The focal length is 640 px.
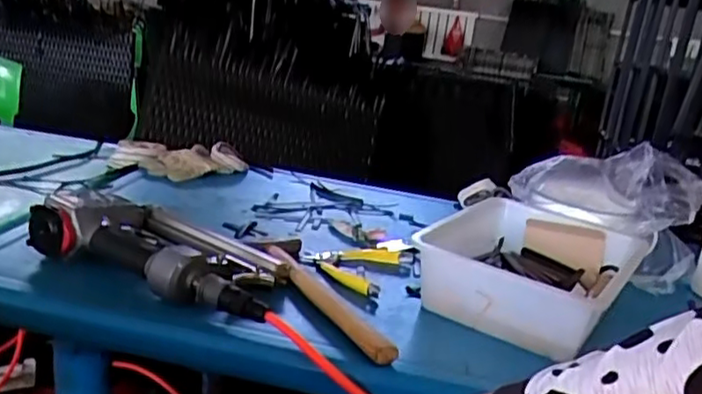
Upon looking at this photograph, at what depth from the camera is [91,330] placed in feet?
2.00

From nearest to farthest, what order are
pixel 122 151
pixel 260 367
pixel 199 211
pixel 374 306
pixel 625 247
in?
pixel 260 367
pixel 374 306
pixel 625 247
pixel 199 211
pixel 122 151

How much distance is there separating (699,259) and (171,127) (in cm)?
133.4

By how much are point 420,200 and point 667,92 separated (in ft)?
2.93

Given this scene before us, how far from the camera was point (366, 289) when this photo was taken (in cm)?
71.8

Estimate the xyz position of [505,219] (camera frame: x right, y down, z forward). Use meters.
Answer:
(0.210, 0.031, 0.874)

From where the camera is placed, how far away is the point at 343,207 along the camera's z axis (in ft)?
3.33

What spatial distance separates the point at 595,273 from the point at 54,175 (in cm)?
84.4

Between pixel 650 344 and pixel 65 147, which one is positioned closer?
pixel 650 344

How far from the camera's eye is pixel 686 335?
0.23 m

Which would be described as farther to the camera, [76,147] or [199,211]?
[76,147]

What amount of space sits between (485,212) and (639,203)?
0.725 feet

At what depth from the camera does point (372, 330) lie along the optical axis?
2.035 ft

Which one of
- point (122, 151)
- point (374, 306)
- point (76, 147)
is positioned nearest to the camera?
point (374, 306)

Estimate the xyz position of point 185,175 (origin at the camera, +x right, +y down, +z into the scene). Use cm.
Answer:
(-28.1, -3.6, 108.6)

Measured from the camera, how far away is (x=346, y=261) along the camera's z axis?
79.8cm

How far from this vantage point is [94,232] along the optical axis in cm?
70.0

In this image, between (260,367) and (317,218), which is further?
(317,218)

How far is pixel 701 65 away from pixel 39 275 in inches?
52.84

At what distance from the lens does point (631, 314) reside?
804 millimetres

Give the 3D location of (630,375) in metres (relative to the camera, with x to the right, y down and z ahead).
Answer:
(0.100, 0.064, 0.229)

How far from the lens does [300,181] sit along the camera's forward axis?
44.18 inches

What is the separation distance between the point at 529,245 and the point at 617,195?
6.50 inches
